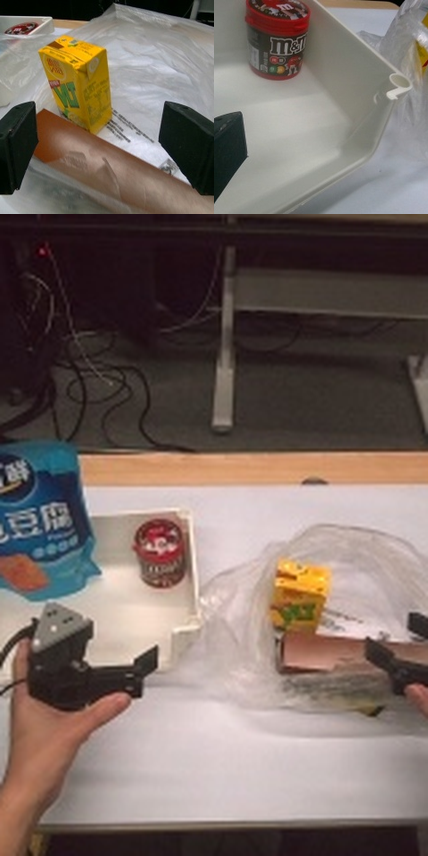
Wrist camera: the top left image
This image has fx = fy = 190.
Query: Measure longest side of the yellow juice box at [82, 82].
Result: Around 11.8 centimetres, longest side.
Query: I'd like to know the distance between the yellow juice box at [82, 82] and the flat brown packet at [102, 169].
Result: ~8.3 centimetres
Query: between the flat brown packet at [102, 169] and the yellow juice box at [82, 82] which is further from camera
Result: I'd go with the yellow juice box.
